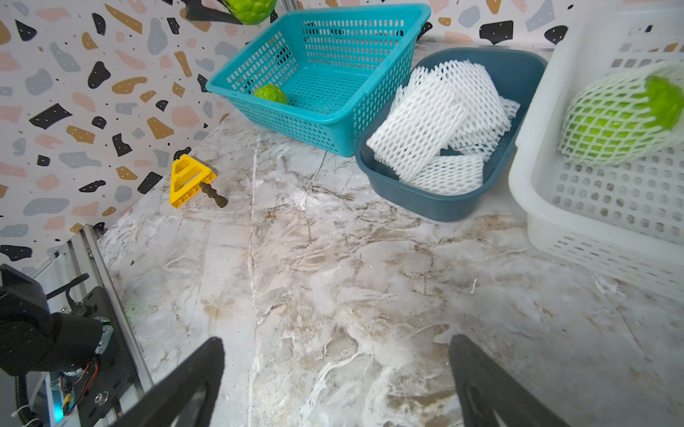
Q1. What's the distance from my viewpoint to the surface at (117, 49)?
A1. 478 millimetres

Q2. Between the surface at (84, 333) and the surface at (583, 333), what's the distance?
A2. 565 millimetres

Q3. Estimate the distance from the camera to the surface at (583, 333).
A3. 205 millimetres

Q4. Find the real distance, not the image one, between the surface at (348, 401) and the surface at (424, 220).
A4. 200 millimetres

